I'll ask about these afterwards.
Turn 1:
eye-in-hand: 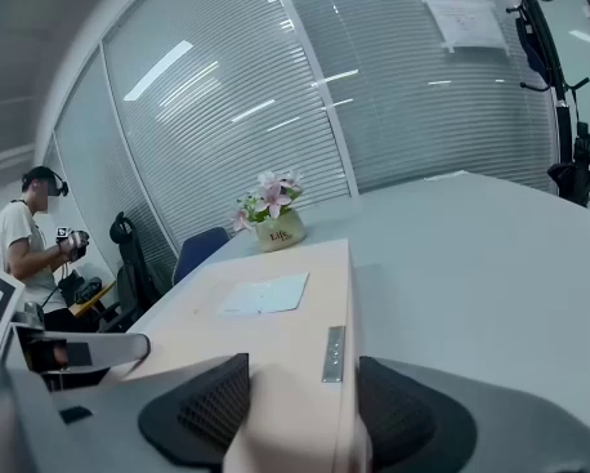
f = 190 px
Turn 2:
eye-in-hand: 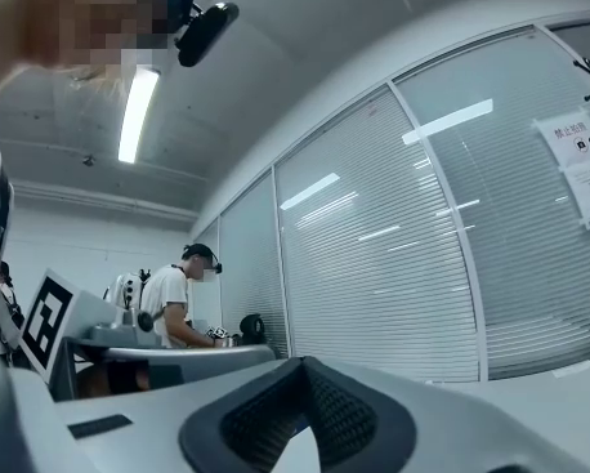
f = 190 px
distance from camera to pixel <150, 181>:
2939 millimeters.
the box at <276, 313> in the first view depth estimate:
125 millimeters.
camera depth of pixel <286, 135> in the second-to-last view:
753 millimeters.
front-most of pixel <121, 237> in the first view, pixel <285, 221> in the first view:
Pixel <285, 221> in the first view.
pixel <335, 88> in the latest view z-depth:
1312 millimeters.
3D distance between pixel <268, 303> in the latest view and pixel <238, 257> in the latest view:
643 millimeters.
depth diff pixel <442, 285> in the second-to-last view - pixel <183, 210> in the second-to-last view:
-822 millimeters.
